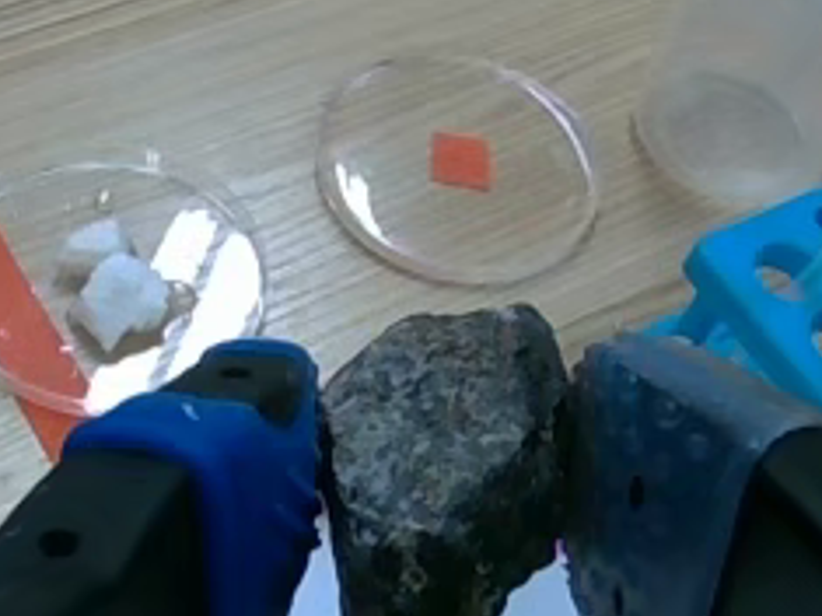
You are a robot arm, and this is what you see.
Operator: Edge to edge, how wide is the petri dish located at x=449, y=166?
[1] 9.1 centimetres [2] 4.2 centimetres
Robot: 1
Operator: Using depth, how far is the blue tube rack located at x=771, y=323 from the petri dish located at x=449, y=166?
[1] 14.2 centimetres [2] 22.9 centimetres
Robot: 1
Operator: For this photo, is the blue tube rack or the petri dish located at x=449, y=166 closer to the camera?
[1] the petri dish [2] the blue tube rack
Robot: 2
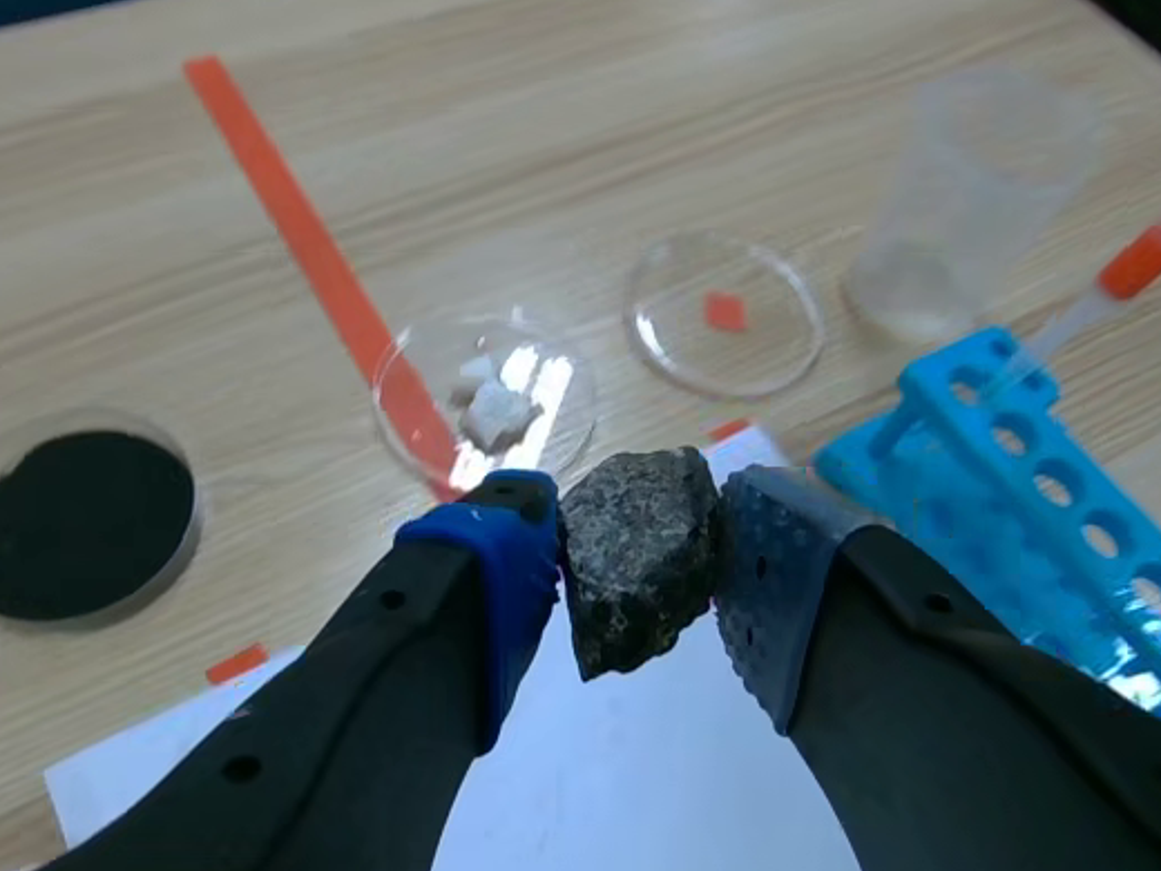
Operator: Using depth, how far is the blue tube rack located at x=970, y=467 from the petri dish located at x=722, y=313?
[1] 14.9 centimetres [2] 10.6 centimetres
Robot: 1
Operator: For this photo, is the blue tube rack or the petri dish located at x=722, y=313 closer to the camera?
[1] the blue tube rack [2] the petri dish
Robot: 1
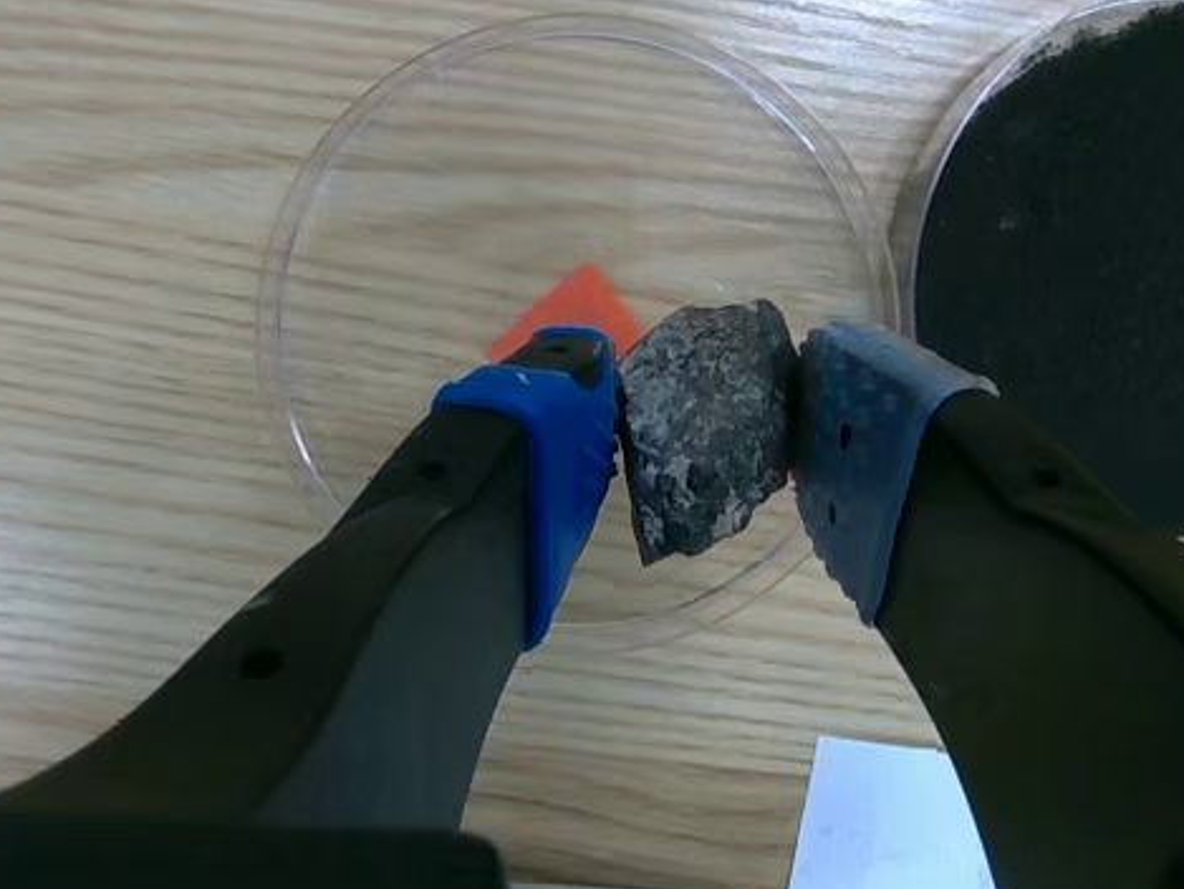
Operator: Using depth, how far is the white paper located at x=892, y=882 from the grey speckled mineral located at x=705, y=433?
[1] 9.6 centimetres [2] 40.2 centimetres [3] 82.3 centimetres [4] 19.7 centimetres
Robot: 1
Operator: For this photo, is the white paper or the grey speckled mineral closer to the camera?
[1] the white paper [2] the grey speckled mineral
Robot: 2
